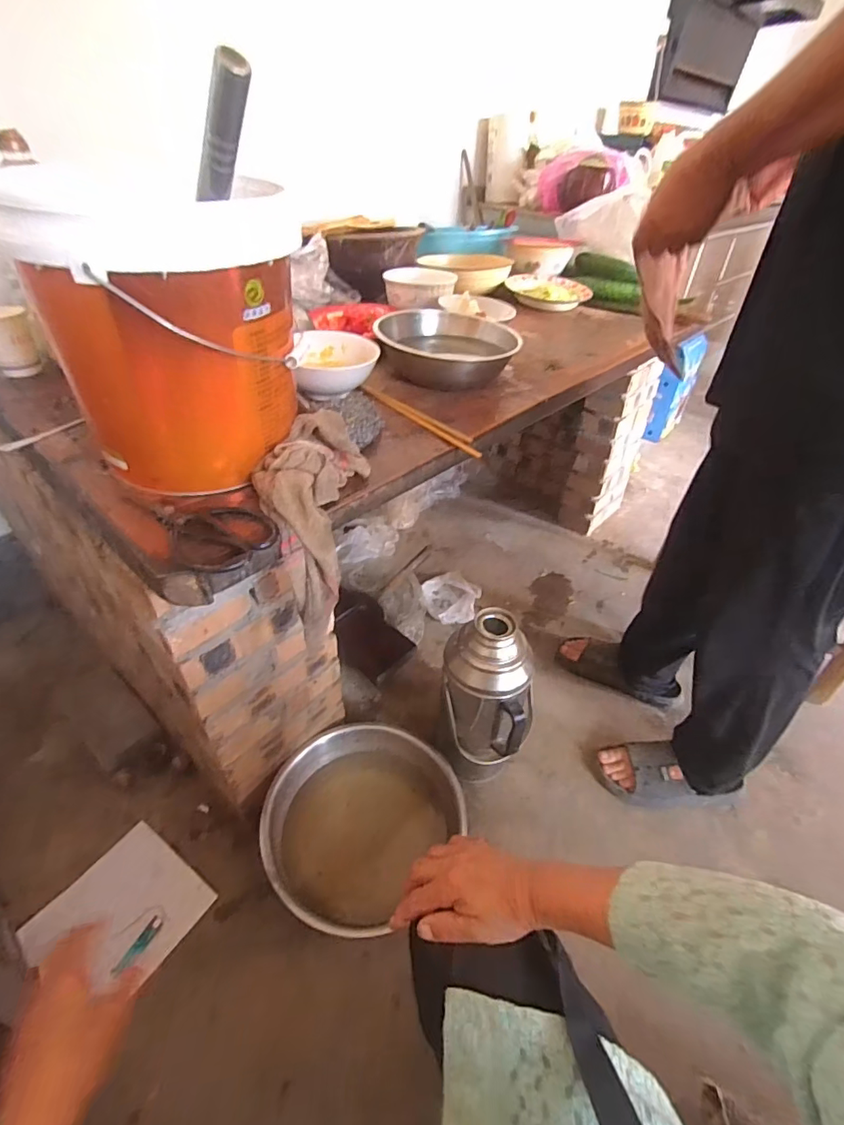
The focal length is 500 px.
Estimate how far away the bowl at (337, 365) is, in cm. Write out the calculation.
Endpoints: (296, 365), (376, 365)
Real size ≈ 12.1 cm
Size in the image = 376 − 296 = 80 px
Depth = focal length × real size ÷ size in the image = 500 × 12.1 ÷ 80 = 75.6 cm
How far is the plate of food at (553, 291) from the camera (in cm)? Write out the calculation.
Endpoints: (504, 288), (592, 295)
Real size ≈ 22.9 cm
Size in the image = √((592 − 504)² + (295 − 288)²) = 88 px
Depth = focal length × real size ÷ size in the image = 500 × 22.9 ÷ 88 = 130.1 cm
